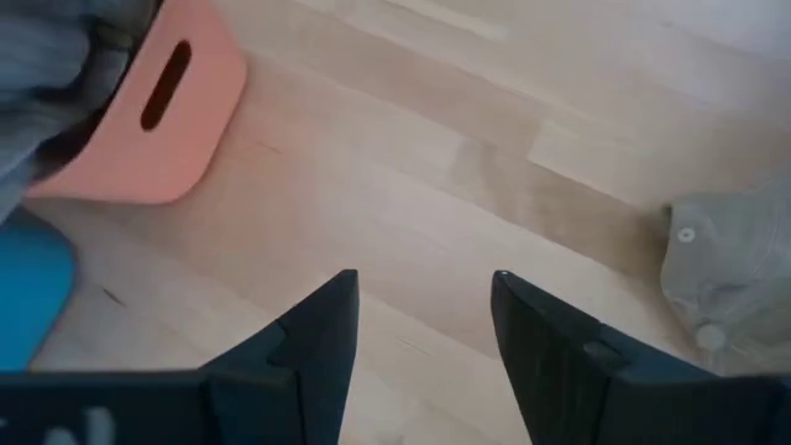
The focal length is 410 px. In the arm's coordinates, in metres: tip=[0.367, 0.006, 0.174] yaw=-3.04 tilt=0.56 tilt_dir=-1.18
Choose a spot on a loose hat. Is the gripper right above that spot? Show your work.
Loose hat: pixel (736, 266)
Where the gripper would land: (455, 291)
Gap right in the picture ~ 0.160 m
Gap up in the picture ~ 0.014 m
Picture right, in the arm's axes = (cos(yaw), sin(yaw)) = (cos(-3.04), sin(-3.04)) = (-0.995, -0.101)
Picture up, in the arm's axes = (-sin(yaw), cos(yaw)) = (0.101, -0.995)
Move = gap right * picture right + gap up * picture up = 0.160 * (-0.995, -0.101) + 0.014 * (0.101, -0.995) = (-0.158, -0.030) m
Goal = tip + move = (0.367, 0.006) + (-0.158, -0.030) = (0.209, -0.024) m
Distance to move = sqrt((-0.158)**2 + (-0.030)**2) = 0.161 m
Lined up (within 0.02 m)? 0.161 >= 0.02, so no
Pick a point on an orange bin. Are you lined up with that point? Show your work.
Orange bin: pixel (156, 118)
Where the gripper would land: (455, 291)
Gap right in the picture ~ -0.180 m
Gap up in the picture ~ 0.106 m
Picture right, in the arm's axes = (cos(yaw), sin(yaw)) = (cos(-3.04), sin(-3.04)) = (-0.995, -0.101)
Picture up, in the arm's axes = (-sin(yaw), cos(yaw)) = (0.101, -0.995)
Move = gap right * picture right + gap up * picture up = -0.180 * (-0.995, -0.101) + 0.106 * (0.101, -0.995) = (0.190, -0.087) m
Goal = tip + move = (0.367, 0.006) + (0.190, -0.087) = (0.557, -0.081) m
Distance to move = sqrt(0.190**2 + (-0.087)**2) = 0.209 m
Lined up (within 0.02 m)? 0.209 >= 0.02, so no
